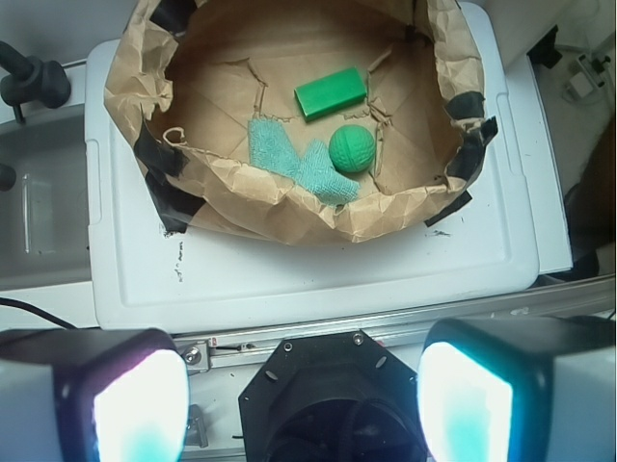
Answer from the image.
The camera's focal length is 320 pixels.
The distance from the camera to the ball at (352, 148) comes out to 26.6 centimeters.
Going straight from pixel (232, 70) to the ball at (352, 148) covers 14.2 centimeters.
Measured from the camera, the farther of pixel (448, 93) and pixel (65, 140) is pixel (65, 140).
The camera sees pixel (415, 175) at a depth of 28.8 centimeters.
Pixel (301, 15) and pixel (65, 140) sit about 26.5 centimeters from each other.
